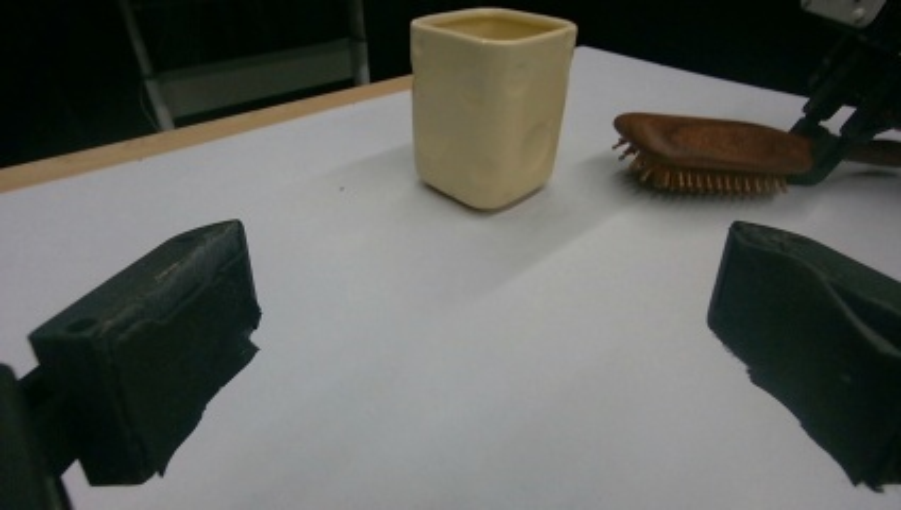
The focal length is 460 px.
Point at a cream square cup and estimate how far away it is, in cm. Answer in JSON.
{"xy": [489, 54], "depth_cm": 24.6}
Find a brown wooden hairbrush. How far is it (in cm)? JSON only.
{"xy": [700, 154], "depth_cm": 31.8}
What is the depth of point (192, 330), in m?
0.070
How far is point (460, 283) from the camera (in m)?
0.257
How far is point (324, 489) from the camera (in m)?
0.164
